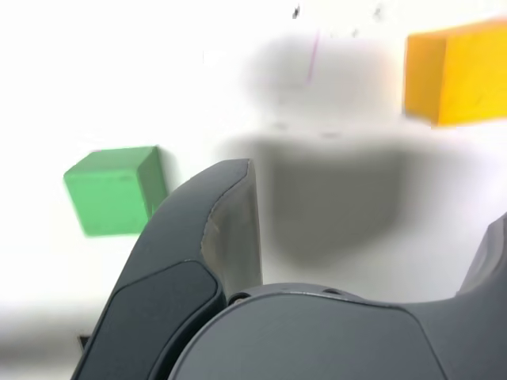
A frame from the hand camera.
Let me know the depth of the yellow cube located at [459, 73]. Answer: 13.7 centimeters
Any idea how wide the green cube located at [116, 191] is? Answer: 5.4 centimeters
What is the direct line distance between the green cube located at [116, 191] and the yellow cube located at [459, 73]? Answer: 17.3 centimeters
camera to the green cube located at [116, 191] distance pls Answer: 16.1 centimeters
